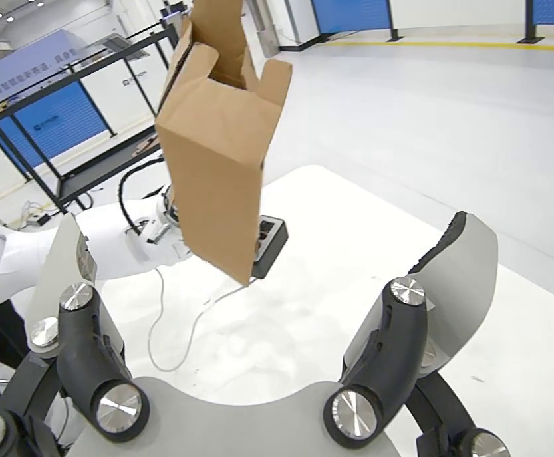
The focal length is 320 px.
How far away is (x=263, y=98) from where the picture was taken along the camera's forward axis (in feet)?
0.57

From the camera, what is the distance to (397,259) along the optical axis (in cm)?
51.3

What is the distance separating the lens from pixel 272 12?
4.03m

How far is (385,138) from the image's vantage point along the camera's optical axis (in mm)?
1896

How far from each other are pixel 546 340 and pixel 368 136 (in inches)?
69.55

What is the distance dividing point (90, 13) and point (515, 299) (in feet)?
22.11

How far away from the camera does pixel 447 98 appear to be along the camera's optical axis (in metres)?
2.01

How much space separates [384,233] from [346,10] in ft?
12.72

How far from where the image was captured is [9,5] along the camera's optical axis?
423.4cm

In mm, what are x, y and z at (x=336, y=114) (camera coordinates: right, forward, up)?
(410, 2350, 828)

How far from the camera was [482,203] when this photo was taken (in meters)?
1.33

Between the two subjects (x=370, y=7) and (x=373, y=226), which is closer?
(x=373, y=226)

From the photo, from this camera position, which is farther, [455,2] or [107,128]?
[107,128]

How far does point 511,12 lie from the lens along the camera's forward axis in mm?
2247

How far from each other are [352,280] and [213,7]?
0.43 meters

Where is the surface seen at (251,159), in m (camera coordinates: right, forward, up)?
(-0.017, 0.178, 0.038)

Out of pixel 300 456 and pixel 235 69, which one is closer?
pixel 300 456

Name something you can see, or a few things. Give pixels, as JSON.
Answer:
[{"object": "carton", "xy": [217, 159]}]
